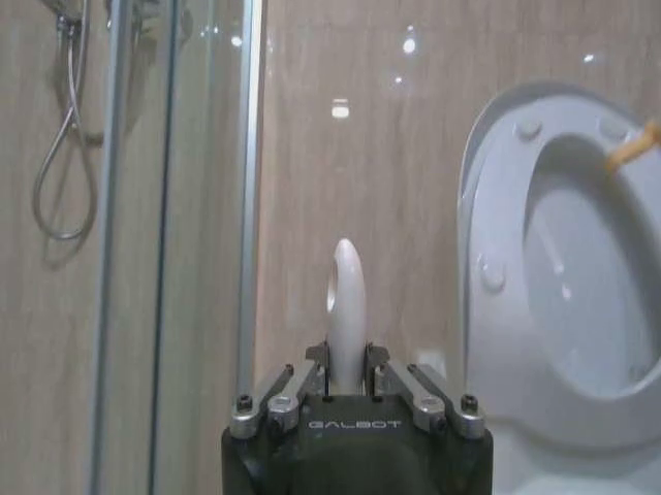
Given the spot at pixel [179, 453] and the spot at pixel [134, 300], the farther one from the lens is the spot at pixel [179, 453].
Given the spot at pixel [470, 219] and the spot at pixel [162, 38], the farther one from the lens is the spot at pixel [470, 219].
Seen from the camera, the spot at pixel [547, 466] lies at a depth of 45.9 cm.
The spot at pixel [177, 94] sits 44.9 cm from the camera.
